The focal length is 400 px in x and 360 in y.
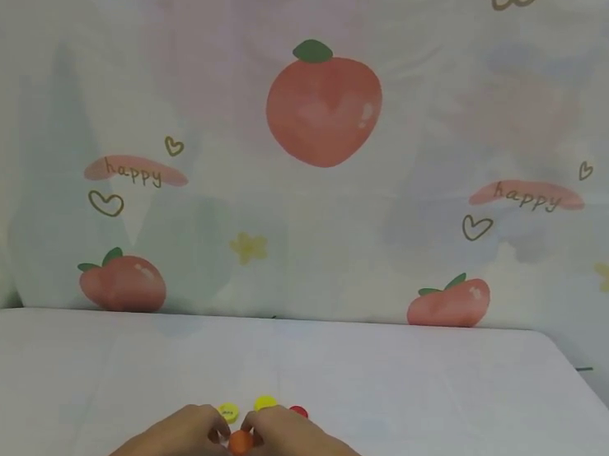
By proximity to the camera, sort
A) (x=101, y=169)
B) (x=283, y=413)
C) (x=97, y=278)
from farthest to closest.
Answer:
(x=97, y=278) > (x=101, y=169) > (x=283, y=413)

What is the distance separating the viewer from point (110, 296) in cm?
71.0

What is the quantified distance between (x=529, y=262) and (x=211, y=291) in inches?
21.73

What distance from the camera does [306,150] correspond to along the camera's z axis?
555 millimetres

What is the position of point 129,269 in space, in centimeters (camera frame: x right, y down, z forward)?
(-31.2, 8.3, 68.6)

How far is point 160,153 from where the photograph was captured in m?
0.568

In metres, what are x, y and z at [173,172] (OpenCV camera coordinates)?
(-0.194, -0.091, 0.584)

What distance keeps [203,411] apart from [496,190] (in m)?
0.549

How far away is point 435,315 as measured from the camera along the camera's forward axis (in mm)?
744

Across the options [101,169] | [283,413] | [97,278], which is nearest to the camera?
[283,413]

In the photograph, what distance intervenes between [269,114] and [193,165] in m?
0.141

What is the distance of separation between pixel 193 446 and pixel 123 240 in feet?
1.307

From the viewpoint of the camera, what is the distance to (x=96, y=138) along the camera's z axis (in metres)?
0.564

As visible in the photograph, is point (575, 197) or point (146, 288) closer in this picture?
point (575, 197)

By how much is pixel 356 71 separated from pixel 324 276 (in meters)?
0.358

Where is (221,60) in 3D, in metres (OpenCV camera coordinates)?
(-0.102, -0.225, 0.495)

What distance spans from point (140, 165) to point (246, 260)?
0.766 ft

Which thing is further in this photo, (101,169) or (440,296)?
(440,296)

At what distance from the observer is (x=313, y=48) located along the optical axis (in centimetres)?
49.0

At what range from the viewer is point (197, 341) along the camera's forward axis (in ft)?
2.208

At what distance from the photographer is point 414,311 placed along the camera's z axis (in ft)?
2.422

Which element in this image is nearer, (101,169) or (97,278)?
(101,169)

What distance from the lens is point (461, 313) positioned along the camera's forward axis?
0.753 metres
